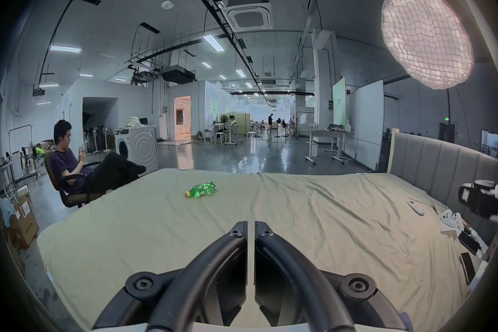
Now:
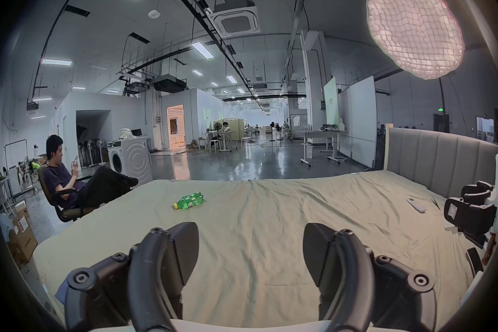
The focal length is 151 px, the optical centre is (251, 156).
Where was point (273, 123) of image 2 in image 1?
[279, 120]
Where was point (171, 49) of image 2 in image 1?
[181, 40]
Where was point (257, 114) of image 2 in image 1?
[263, 109]
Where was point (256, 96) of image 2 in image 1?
[263, 92]
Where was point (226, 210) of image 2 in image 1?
[238, 200]
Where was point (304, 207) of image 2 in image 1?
[312, 201]
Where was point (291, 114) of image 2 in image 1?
[298, 112]
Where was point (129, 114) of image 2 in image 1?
[136, 102]
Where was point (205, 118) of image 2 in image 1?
[212, 110]
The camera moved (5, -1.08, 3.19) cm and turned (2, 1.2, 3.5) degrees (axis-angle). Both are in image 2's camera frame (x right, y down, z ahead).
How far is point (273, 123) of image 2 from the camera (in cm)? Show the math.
In image 1: (279, 120)
Lens distortion: small
Corrected for the turn = (279, 120) rotated by (-2, -1.2, -3.5) degrees = (273, 124)
Shift in y = 124 - 123 = 1 px, too small to triangulate
Depth by eye ≈ 687.2 cm
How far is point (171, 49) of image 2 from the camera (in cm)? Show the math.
In image 1: (181, 40)
Lens distortion: too large to triangulate
Depth by eye ≈ 424.1 cm
